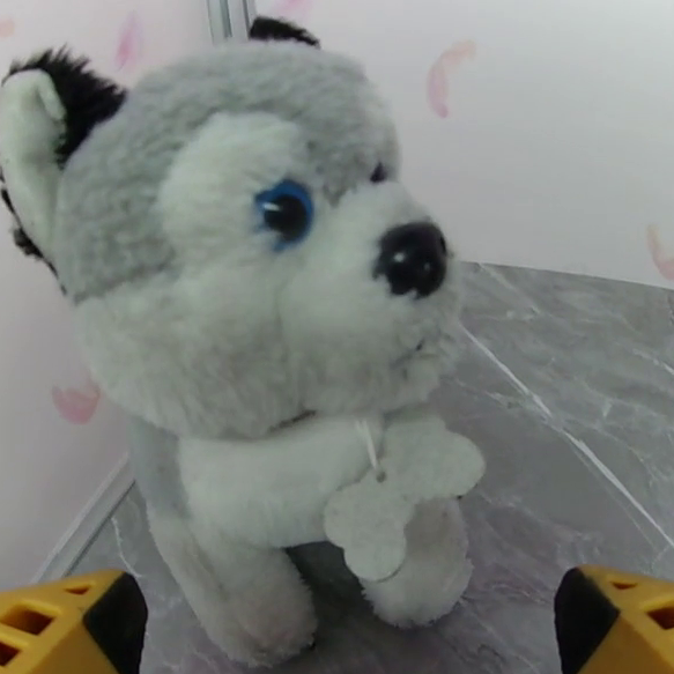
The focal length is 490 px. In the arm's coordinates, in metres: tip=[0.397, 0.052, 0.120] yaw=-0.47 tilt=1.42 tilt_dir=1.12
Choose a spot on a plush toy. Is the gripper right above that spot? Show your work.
Plush toy: at (251, 312)
Going straight down, the gripper lands: below the picture
Error right in the picture ≈ -0.019 m
Error up in the picture ≈ 0.040 m
Picture right, in the arm's axes = (cos(yaw), sin(yaw)) = (cos(-0.47), sin(-0.47)) = (0.892, -0.453)
Picture up, in the arm's axes = (-sin(yaw), cos(yaw)) = (0.453, 0.892)
Move = error right × picture right + error up × picture up = -0.019 × (0.892, -0.453) + 0.040 × (0.453, 0.892) = (0.001, 0.044) m
Goal = tip + move = (0.397, 0.052) + (0.001, 0.044) = (0.398, 0.096) m
Length of the move = √(0.001² + 0.044²) = 0.044 m
Lined up (within 0.02 m)? 0.044 ≥ 0.02, so no
